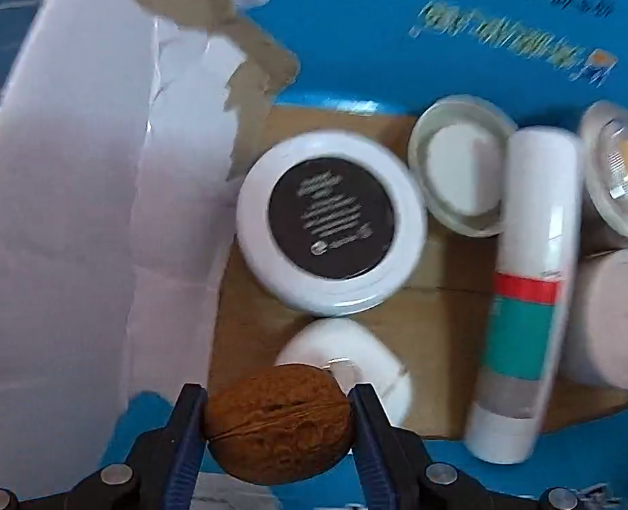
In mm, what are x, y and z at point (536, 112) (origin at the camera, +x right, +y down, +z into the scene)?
(119, -77, 191)

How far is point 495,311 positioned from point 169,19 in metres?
0.173

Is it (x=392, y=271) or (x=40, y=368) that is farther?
(x=392, y=271)

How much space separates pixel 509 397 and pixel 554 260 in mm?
58

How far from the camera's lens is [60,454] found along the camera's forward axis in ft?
0.324

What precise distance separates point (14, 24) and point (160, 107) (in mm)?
162

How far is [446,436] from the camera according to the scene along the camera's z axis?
0.581ft

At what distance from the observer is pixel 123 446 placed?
133 mm

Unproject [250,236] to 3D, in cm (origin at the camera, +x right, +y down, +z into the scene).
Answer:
(-2.3, -0.7, 15.4)

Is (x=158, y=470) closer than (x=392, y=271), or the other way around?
(x=158, y=470)

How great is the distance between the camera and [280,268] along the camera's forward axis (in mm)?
153

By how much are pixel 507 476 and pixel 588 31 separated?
20.6 centimetres

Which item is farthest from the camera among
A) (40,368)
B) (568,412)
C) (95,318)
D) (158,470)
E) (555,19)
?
(568,412)

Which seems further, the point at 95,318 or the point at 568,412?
the point at 568,412

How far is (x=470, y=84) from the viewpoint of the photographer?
18.3 cm

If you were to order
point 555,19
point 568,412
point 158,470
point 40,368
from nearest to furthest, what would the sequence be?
point 158,470 < point 40,368 < point 555,19 < point 568,412

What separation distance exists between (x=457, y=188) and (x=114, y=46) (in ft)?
0.476

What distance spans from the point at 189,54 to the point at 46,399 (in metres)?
0.136

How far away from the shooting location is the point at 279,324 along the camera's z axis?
0.177m

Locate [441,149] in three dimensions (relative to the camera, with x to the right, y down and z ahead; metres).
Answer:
(0.057, -0.047, 0.175)

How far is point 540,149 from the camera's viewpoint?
0.147 metres

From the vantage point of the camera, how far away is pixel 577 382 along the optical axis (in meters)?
0.173

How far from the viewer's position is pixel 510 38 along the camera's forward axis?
0.513 ft
